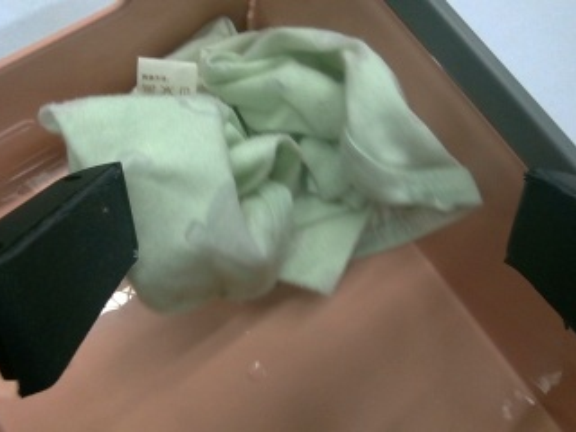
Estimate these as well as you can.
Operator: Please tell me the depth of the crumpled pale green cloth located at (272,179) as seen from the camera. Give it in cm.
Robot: Approx. 13.2 centimetres
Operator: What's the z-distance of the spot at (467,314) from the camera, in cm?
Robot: Approx. 16.7 centimetres
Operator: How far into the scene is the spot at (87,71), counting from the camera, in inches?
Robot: Approx. 5.8 inches
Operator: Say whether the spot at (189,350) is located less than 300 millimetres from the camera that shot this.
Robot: Yes
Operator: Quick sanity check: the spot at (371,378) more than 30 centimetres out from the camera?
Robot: No
